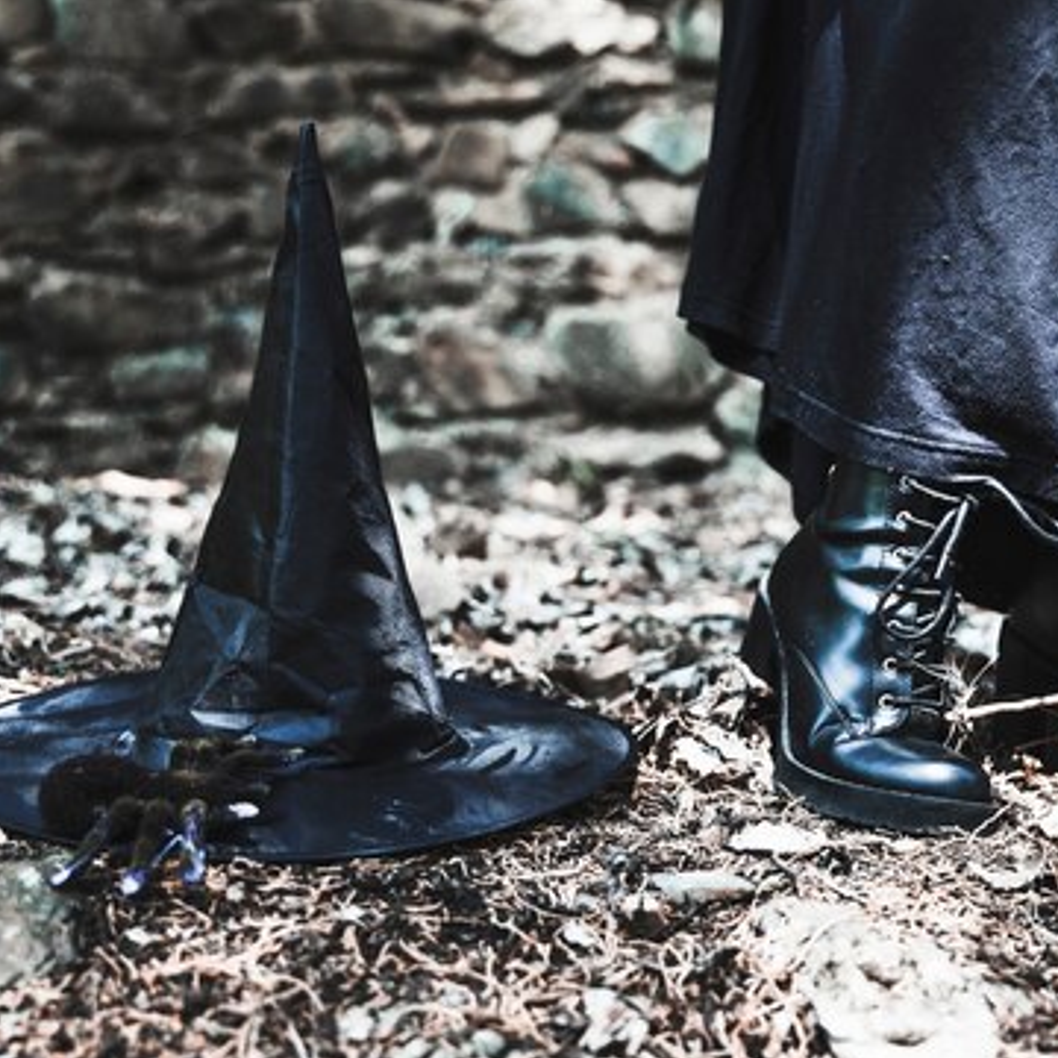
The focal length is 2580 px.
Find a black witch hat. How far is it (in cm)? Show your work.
Position in the image: (301, 636)
Edges: (295, 859), (307, 124)
Span in the image = sqrt((307 - 295)^2 + (859 - 124)^2) = 735 px
Physical span ≈ 37.1 cm
Depth = focal length * physical span / span in the image = 2580 * 37.1 / 735 = 130.2 cm
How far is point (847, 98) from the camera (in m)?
1.353
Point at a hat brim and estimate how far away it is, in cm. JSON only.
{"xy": [318, 797], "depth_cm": 127.2}
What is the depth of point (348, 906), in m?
1.198
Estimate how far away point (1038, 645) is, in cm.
141.5
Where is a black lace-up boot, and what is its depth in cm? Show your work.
Position in the image: (874, 648)
Edges: (865, 821), (886, 474)
Span in the image = sqrt((886 - 865)^2 + (821 - 474)^2) = 348 px
Physical span ≈ 18.0 cm
Depth = focal length * physical span / span in the image = 2580 * 18.0 / 348 = 133.4 cm
